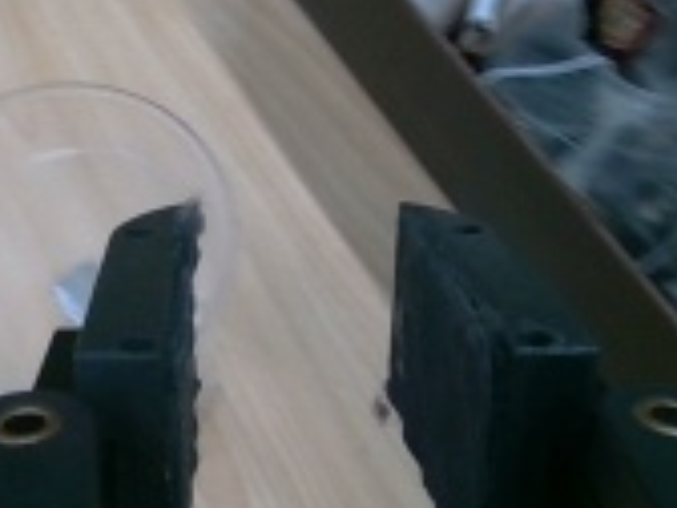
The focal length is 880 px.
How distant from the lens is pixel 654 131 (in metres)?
0.208

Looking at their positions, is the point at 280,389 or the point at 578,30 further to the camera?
the point at 280,389

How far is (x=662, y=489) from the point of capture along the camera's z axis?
0.067 meters

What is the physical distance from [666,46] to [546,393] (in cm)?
16.4

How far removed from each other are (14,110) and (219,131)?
2.68 inches

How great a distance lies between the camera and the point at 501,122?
8.24 inches

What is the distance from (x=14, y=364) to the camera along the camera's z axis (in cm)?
24.3

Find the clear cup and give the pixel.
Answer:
(38, 239)

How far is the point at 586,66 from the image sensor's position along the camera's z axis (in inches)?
8.45

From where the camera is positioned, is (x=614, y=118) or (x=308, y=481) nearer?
(x=614, y=118)

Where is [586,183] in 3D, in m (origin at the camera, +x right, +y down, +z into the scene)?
(0.055, -0.016, 0.206)

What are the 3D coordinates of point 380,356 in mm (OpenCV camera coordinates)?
(11, 28, 249)

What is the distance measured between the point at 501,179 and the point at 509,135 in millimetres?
20

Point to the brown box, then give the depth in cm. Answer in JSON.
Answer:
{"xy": [417, 62], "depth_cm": 23.1}

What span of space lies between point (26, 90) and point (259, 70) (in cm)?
7.7

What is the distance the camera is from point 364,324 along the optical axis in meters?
0.252

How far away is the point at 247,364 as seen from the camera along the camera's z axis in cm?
24.7

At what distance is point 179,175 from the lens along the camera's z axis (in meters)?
0.266

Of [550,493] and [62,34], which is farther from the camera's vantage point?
[62,34]
